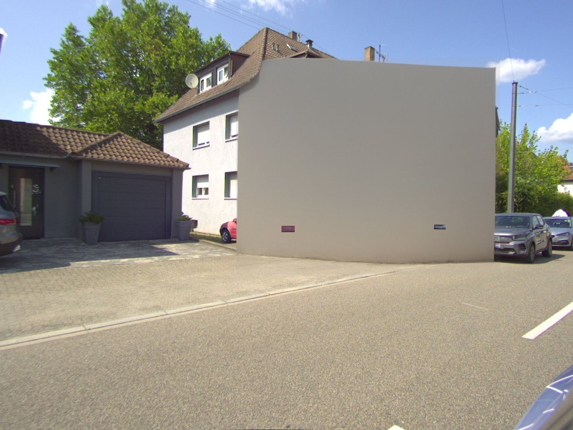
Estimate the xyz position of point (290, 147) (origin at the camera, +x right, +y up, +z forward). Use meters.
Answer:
(0.16, 3.09, 16.86)

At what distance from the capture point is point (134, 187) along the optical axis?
13.1 m

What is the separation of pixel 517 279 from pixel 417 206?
1723 cm

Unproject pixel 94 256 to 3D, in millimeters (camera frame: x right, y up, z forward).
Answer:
(-5258, -1079, 9553)

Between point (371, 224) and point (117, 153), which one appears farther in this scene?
point (371, 224)

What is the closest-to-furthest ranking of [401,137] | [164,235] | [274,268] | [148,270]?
[148,270], [274,268], [164,235], [401,137]

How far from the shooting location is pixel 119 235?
12.8m

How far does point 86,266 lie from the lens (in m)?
8.07

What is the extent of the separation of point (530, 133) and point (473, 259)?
2440 centimetres

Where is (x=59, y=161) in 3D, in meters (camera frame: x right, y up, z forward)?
(-7.75, 1.76, 11.84)

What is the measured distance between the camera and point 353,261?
10.7 m

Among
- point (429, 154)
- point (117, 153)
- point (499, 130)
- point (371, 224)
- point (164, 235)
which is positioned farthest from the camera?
point (499, 130)

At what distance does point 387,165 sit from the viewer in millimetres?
23025

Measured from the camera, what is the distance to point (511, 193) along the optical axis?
26.9 m

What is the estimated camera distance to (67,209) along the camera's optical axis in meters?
12.1

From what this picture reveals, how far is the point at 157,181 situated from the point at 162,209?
3.52ft

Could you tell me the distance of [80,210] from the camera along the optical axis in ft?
39.2

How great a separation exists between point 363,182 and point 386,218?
4.08m

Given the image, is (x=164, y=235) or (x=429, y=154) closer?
(x=164, y=235)

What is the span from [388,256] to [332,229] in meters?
4.55

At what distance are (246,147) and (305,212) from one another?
13.7 feet

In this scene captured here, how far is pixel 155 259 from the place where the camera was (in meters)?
9.39
